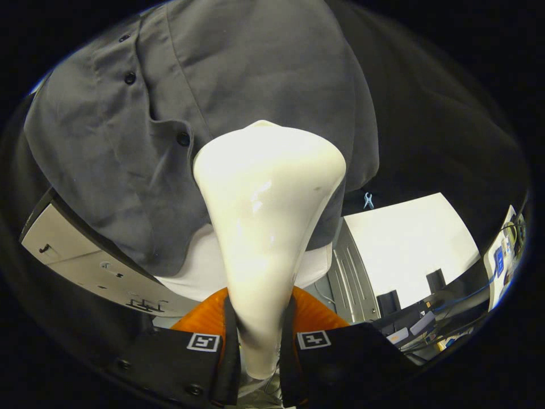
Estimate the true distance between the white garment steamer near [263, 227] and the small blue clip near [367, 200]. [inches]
Going straight from the white garment steamer near [263, 227] to the small blue clip near [367, 200] covers 58.7 inches.
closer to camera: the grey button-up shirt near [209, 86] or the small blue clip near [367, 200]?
When the grey button-up shirt near [209, 86] and the small blue clip near [367, 200] are compared by distance to the camera, the closer is the grey button-up shirt.
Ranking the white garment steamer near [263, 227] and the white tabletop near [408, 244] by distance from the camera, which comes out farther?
Comparing how far the white garment steamer near [263, 227] and the white tabletop near [408, 244] are from the camera, the farther is the white tabletop.
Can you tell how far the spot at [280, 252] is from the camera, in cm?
The spot at [280, 252] has a depth from the camera of 10.4 centimetres.
